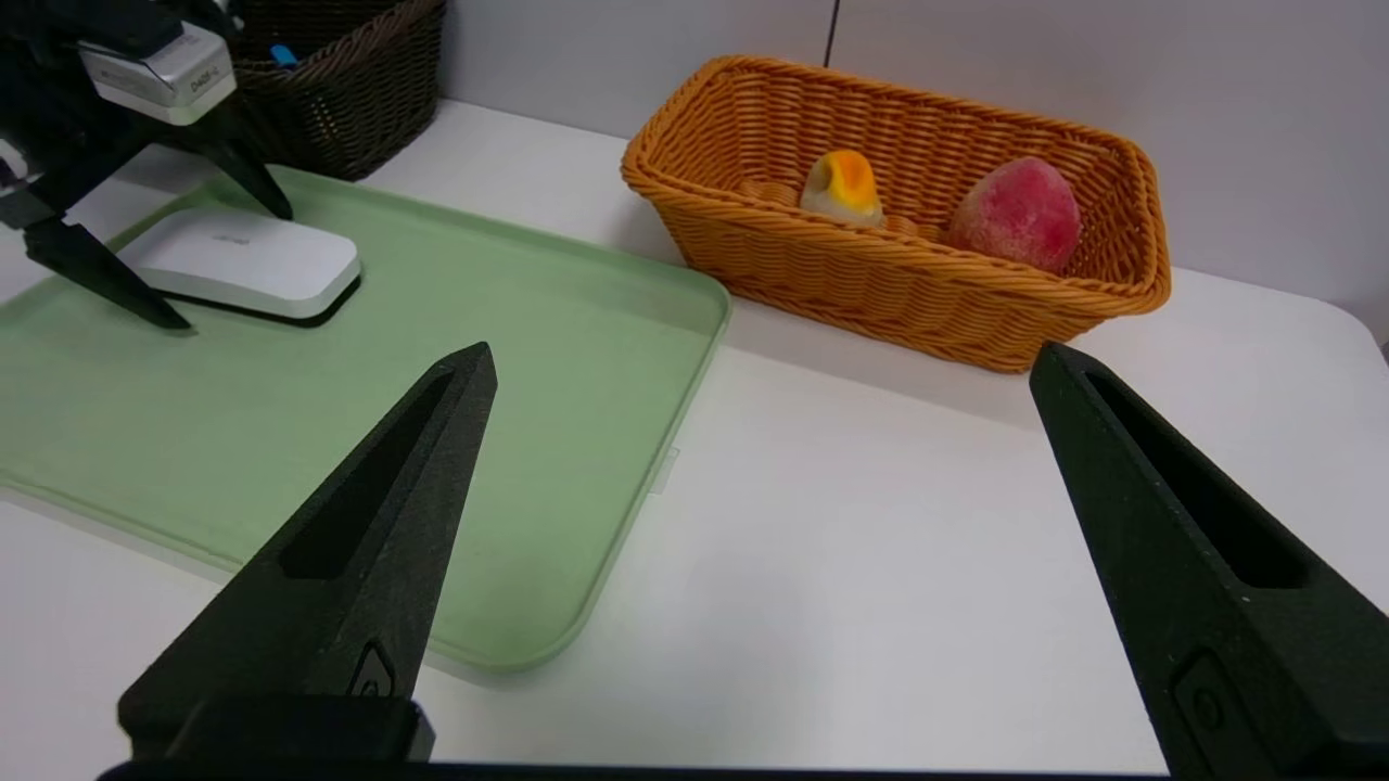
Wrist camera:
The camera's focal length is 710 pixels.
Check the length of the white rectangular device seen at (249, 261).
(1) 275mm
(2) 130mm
(2)
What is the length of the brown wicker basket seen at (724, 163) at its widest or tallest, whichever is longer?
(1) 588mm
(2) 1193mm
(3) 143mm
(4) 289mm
(4)
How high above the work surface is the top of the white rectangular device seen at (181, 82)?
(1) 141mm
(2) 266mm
(1)
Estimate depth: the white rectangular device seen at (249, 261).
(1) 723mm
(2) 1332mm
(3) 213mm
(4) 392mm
(4)
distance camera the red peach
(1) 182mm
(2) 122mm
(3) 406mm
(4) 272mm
(3)
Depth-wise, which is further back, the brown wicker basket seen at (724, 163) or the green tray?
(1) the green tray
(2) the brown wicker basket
(2)
